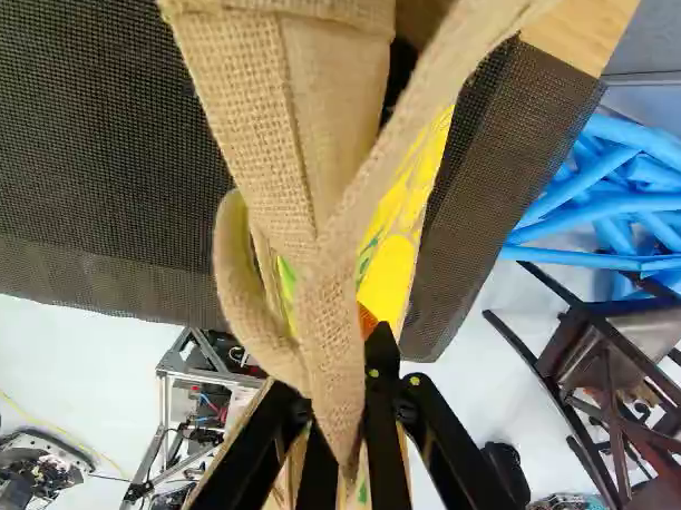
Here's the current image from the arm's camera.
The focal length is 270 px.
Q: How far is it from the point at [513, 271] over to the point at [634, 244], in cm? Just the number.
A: 44.7
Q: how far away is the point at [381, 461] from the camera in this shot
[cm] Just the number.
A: 8.7
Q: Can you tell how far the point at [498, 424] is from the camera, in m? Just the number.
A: 1.834
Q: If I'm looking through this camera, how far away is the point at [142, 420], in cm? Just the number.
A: 162.8
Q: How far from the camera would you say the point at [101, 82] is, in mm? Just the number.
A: 303
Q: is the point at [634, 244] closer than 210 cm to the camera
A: yes
